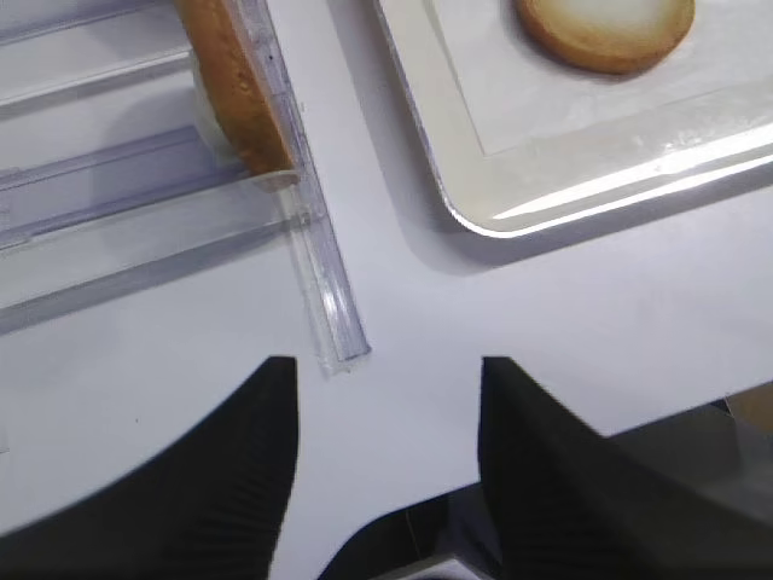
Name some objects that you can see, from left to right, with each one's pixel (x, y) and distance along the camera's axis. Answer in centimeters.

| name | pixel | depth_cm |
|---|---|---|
| clear acrylic rack | [112, 183] | 30.4 |
| brown bread bun | [231, 77] | 21.6 |
| white paper sheet | [515, 94] | 31.5 |
| white tray | [518, 141] | 30.9 |
| brown bread bun | [614, 36] | 30.5 |

